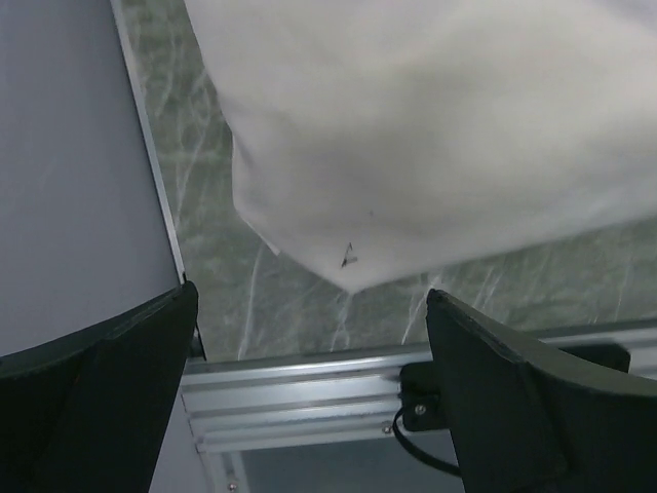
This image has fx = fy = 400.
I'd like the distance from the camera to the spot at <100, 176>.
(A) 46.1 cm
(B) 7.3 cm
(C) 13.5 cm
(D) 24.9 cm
D
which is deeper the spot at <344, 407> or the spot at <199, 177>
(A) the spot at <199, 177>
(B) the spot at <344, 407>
B
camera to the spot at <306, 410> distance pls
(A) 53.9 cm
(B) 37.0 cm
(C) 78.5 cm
B
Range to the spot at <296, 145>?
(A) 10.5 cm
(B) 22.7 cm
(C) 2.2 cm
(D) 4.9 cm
B
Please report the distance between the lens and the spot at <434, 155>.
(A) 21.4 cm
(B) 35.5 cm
A
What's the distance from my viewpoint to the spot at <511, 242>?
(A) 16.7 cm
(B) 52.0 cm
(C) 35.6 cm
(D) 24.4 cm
D
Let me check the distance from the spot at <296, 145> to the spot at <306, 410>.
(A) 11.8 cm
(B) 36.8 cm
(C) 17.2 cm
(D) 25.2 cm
D
